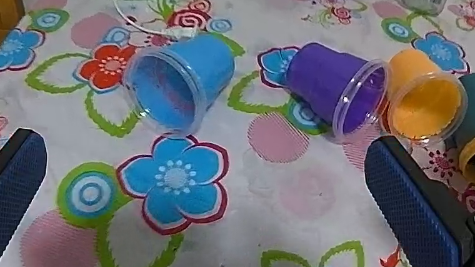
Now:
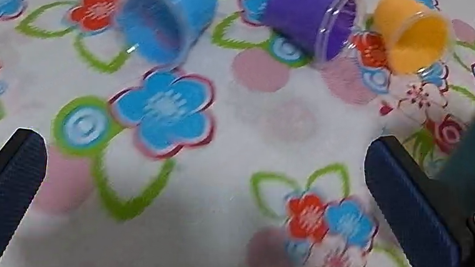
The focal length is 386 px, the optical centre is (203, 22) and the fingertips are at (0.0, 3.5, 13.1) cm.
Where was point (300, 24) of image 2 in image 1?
[322, 94]
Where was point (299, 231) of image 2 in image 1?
out of view
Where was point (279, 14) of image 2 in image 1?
[300, 78]
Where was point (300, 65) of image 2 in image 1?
[319, 133]
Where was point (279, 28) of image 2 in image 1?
[299, 93]
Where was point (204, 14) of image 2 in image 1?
[220, 75]
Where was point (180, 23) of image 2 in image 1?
[194, 89]
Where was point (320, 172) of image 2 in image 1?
[334, 251]
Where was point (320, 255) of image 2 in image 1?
out of view
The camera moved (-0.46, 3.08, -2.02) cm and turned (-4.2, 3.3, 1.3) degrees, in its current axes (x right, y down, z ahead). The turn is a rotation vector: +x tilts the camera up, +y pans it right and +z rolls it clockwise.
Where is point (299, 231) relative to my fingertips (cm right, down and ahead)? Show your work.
Match in image 1: out of view, so can't triangulate
Estimated depth ≈ 22.6 cm
Right of the camera ≈ 6.5 cm
Down from the camera ≈ 14.1 cm
Offset = (right, down, depth) − fingertips = (6.5, 14.1, 22.6) − (0.0, 3.5, 13.1) = (6.5, 10.6, 9.5) cm
If I closed now, would that point be between the fingertips? no
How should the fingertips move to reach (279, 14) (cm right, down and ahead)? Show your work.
Match in image 1: (300, 78)
Lens distortion: small
Corrected for the turn = (300, 78) rotated by (4.2, -3.3, -1.3) degrees = (277, 47)
Shift in y = 47 − 14 = 33 px
Pixels from centre = 47 − 22 = 25 px
Depth = (focal length × move down − pixels from centre × move ahead) ÷ shift = (386 × 3.08 − 25 × (-2.02)) ÷ 33 = (1188.88 − (-50.5)) ÷ 33 = 1239.38 ÷ 33 = 37.6 cm
Right of the camera = (x − centre x) × depth ÷ focal length = (279 − 203) × 37.6 ÷ 386 = 7.4 cm
Down from the camera = (y − centre y) × depth ÷ focal length = (14 − 22) × 37.6 ÷ 386 = -0.8 cm
Offset = (right, down, depth) − fingertips = (7.4, -0.8, 37.6) − (0.0, 3.5, 13.1) = (7.4, -4.3, 24.5) cm
If I closed now, would that point be between the fingertips? no
